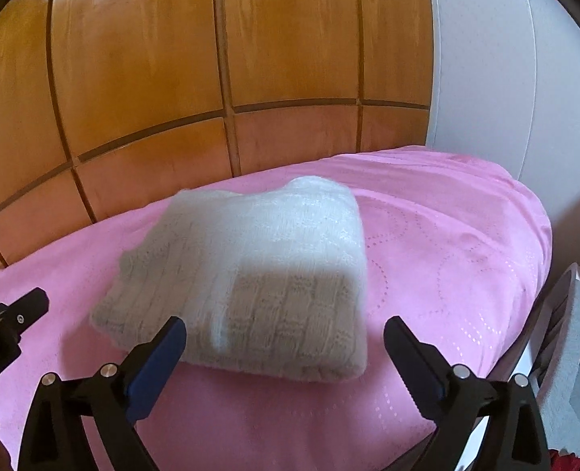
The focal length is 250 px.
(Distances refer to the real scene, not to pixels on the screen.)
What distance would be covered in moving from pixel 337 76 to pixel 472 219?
0.48 m

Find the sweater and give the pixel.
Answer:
(244,280)

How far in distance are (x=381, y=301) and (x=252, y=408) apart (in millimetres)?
167

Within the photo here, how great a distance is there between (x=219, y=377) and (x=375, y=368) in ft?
0.46

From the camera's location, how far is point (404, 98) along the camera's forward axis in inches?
26.37

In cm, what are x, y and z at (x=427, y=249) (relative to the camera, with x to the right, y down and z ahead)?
(19.0, 1.7, 30.6)

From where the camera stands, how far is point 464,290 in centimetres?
24.7

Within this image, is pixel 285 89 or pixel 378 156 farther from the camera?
pixel 378 156

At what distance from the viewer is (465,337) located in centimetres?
20.1

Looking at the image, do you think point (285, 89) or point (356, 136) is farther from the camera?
point (356, 136)

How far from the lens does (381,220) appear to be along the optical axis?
36.8 cm

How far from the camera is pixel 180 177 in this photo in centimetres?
56.4

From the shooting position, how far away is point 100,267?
1.172 ft

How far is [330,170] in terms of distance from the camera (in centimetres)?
62.3

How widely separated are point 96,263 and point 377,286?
18.99 inches

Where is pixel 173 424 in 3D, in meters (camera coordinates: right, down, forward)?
(-0.102, 0.168, 0.155)

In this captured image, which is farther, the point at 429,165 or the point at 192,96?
the point at 429,165

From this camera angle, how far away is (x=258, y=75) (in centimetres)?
49.2
